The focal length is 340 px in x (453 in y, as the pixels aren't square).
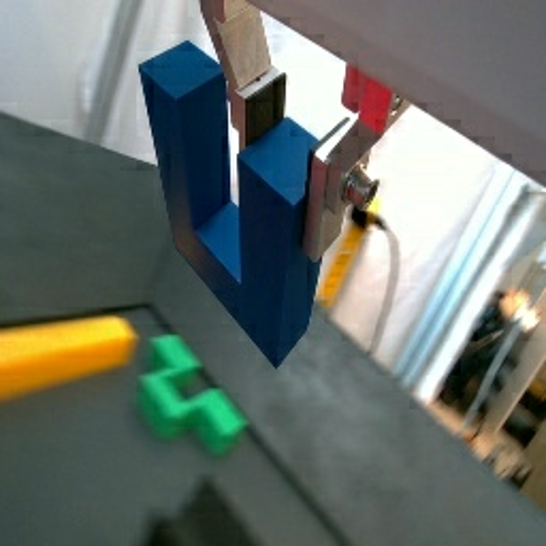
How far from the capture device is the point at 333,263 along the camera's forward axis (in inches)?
25.20

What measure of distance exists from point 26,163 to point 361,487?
573 mm

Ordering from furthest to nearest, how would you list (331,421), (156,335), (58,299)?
1. (156,335)
2. (331,421)
3. (58,299)

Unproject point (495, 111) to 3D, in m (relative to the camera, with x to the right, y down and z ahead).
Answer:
(0.043, -0.023, 0.062)

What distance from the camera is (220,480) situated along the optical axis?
42.1 cm

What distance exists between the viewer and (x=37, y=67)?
2.803 ft

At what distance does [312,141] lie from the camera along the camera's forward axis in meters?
0.137

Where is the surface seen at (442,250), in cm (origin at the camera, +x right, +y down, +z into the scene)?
(30.7, -3.3, 58.0)

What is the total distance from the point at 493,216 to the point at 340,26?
550 millimetres

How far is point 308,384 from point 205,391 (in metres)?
0.165

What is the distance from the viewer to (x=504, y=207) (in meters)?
0.503

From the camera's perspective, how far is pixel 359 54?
0.076 meters

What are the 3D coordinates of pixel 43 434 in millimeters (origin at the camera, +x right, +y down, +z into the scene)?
(-231, 123, 342)

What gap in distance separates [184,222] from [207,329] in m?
0.405

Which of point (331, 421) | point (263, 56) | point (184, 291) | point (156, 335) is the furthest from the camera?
point (184, 291)

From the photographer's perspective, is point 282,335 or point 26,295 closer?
point 282,335

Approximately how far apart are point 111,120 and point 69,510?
2.715 feet

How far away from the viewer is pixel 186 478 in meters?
0.396

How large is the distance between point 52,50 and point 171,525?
958mm

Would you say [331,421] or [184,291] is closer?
[331,421]

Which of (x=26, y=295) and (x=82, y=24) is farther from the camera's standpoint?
(x=82, y=24)

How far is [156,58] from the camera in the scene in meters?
0.162

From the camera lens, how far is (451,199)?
0.570 m
